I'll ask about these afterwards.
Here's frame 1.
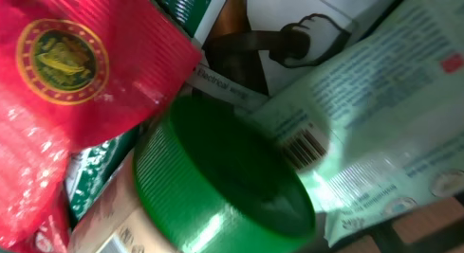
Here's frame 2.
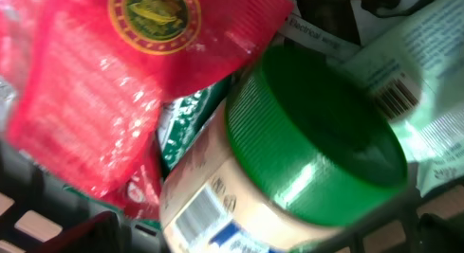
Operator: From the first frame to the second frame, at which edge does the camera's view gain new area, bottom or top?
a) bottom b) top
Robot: a
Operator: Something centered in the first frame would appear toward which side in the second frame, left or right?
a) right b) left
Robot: a
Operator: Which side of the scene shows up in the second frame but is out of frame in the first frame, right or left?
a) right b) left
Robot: b
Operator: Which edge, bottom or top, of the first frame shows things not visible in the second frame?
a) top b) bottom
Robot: a
